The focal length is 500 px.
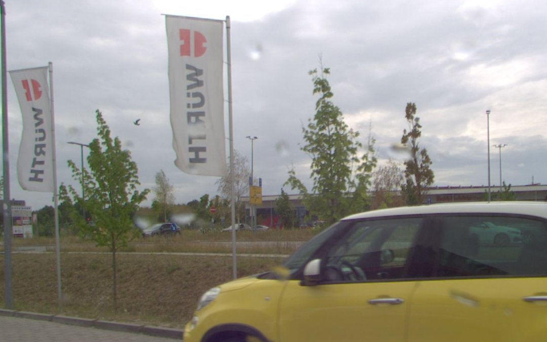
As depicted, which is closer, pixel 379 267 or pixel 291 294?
pixel 379 267

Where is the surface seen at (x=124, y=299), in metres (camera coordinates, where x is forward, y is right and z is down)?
(16.30, -4.83, 4.04)

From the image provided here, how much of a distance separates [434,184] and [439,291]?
1634cm

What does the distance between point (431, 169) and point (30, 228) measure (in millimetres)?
42399

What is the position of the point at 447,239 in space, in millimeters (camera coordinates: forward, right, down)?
(3459, 1252, 469)

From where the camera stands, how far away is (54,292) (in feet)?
59.1

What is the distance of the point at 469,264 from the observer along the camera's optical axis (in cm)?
328

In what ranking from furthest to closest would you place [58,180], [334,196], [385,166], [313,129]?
[385,166]
[58,180]
[313,129]
[334,196]

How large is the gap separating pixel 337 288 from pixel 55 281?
17459 millimetres

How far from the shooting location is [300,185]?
10685mm

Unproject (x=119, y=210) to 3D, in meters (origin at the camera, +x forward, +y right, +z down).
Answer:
(14.29, -4.26, 1.08)

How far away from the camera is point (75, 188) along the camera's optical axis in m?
14.2

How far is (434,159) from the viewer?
1835 cm

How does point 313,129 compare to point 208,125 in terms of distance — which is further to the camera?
point 208,125

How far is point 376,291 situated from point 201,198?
64806 mm

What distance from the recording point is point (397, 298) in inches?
134

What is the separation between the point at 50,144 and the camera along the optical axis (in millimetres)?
17411

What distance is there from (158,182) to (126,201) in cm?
3895

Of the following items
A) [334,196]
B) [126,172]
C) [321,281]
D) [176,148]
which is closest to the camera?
[321,281]

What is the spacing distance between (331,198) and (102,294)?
10267mm

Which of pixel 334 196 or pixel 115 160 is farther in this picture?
pixel 115 160

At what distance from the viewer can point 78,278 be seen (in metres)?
18.4

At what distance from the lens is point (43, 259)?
67.9 feet
